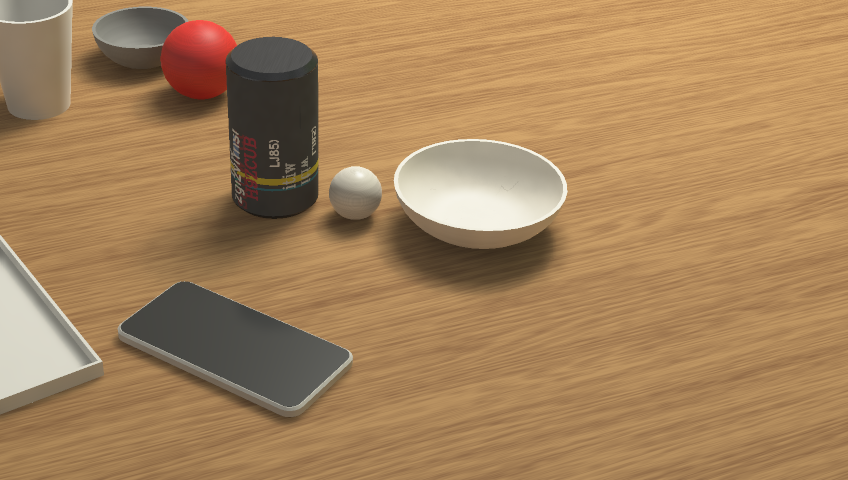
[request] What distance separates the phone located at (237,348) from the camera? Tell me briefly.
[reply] Around 88.5 cm.
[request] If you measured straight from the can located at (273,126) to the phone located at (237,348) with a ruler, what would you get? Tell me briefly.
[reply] Approximately 17.8 cm.
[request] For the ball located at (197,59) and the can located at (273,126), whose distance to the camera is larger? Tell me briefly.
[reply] The ball, I'd say.
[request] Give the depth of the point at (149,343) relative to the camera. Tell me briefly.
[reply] 88.6 cm or so.
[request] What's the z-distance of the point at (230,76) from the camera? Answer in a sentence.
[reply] It's 97.3 cm away.
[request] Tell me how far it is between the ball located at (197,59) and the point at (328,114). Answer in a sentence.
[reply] I'd say 11.8 cm.
